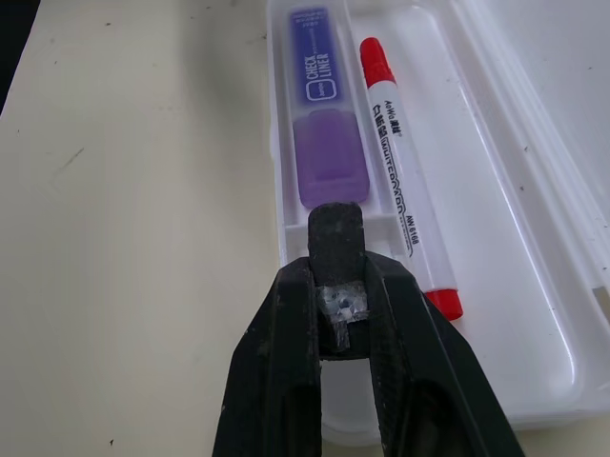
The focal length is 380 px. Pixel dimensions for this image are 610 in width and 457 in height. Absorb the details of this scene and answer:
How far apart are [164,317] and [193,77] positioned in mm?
118

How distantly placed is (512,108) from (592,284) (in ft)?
0.256

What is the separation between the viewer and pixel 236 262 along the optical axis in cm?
13.6

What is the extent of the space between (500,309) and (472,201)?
41 millimetres

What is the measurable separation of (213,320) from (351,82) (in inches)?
4.45

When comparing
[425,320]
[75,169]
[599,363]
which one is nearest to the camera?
[425,320]

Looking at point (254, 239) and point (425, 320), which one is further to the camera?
point (254, 239)

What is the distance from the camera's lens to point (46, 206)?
15.6 cm

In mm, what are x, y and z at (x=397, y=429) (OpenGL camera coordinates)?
(17, -35, -65)

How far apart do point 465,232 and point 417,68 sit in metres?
0.085

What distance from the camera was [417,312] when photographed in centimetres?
6.9

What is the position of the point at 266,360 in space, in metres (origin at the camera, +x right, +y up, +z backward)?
(-0.006, -0.023, -0.064)

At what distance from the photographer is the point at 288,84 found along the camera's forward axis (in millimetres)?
168

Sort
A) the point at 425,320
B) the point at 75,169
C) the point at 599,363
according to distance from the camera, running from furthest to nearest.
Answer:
the point at 75,169 → the point at 599,363 → the point at 425,320

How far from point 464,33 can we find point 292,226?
0.132 m

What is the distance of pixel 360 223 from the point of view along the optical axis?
0.320 ft

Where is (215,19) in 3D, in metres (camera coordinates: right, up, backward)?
(-0.046, 0.114, -0.204)

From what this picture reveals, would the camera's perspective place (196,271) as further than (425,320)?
Yes

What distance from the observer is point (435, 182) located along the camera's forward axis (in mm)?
143

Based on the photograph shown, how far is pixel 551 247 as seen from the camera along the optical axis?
130 mm

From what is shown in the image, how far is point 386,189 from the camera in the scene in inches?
5.41

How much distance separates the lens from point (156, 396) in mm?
119

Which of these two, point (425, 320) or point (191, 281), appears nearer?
point (425, 320)
